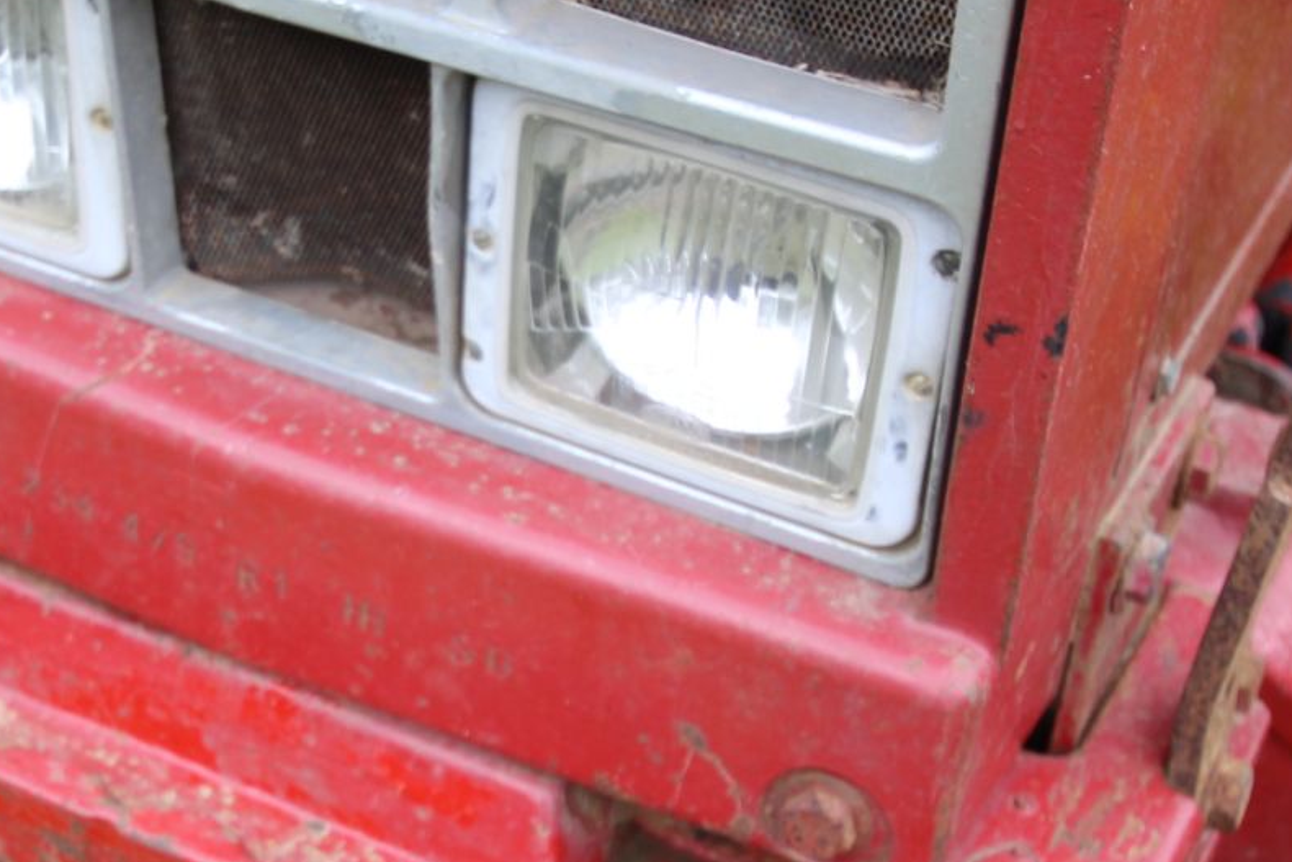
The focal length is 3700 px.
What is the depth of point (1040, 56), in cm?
118.9
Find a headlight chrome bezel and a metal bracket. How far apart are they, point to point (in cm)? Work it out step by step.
Headlight chrome bezel: pixel (674, 450), depth ≈ 134.8 cm
Metal bracket: pixel (1268, 535), depth ≈ 136.1 cm
Difference in the image plane ≈ 22.1 cm
Depth difference = 136.1 - 134.8 = 1.3 cm
Distance = √(difference in the image plane² + depth difference²) = √(22.1² + 1.3²) = 22.1 cm
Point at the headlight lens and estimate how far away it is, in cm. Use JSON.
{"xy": [700, 300], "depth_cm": 131.8}
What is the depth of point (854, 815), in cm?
133.7
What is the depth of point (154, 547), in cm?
144.8
